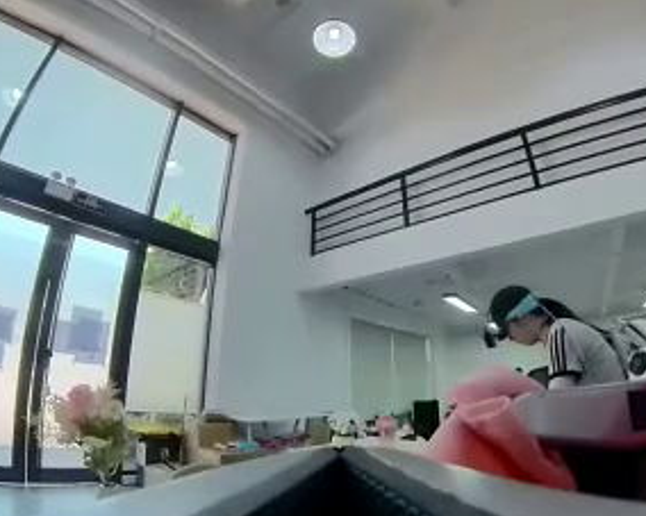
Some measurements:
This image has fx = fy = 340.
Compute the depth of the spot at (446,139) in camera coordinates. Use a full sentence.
The spot at (446,139) lies at roughly 160.3in from the camera.
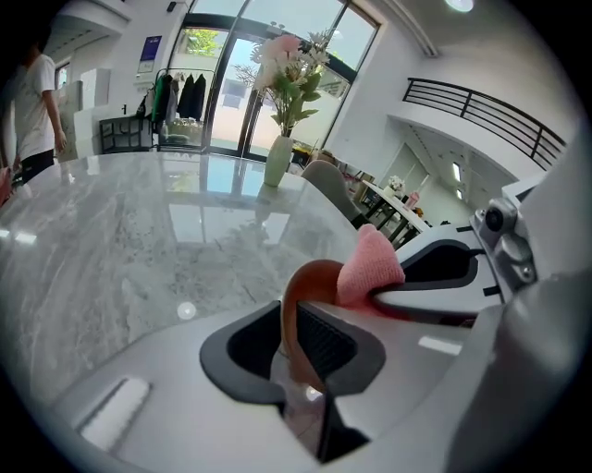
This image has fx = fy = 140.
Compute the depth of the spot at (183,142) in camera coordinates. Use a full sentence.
The spot at (183,142) lies at roughly 85.9in from the camera.
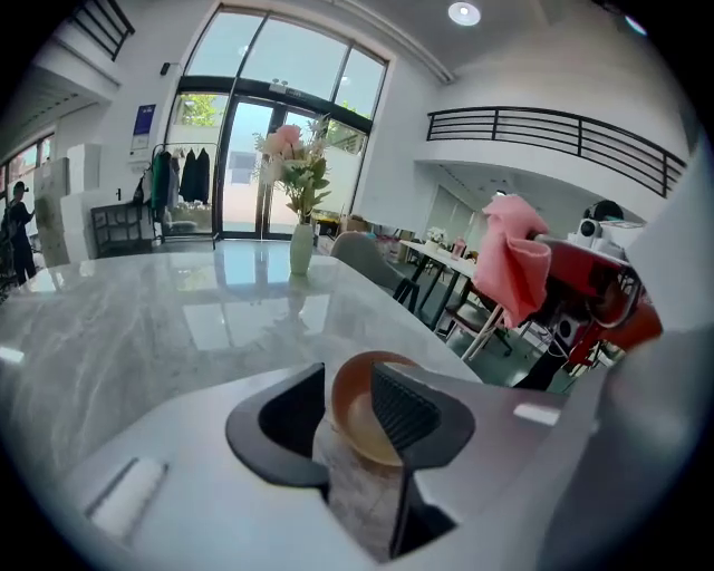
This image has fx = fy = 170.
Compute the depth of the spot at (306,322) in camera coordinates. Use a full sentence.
The spot at (306,322) lies at roughly 10.6in from the camera.
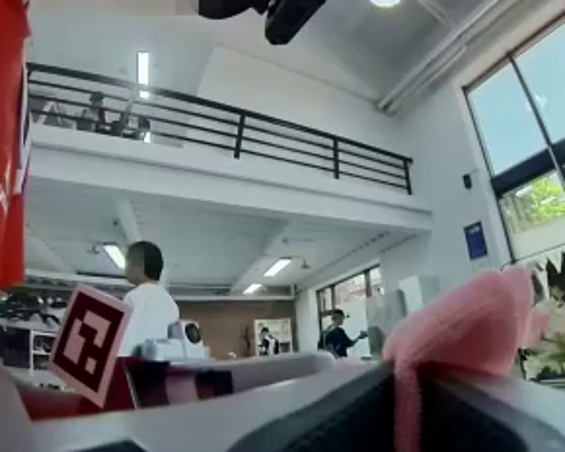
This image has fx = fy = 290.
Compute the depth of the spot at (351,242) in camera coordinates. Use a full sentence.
The spot at (351,242) lies at roughly 205.5in from the camera.
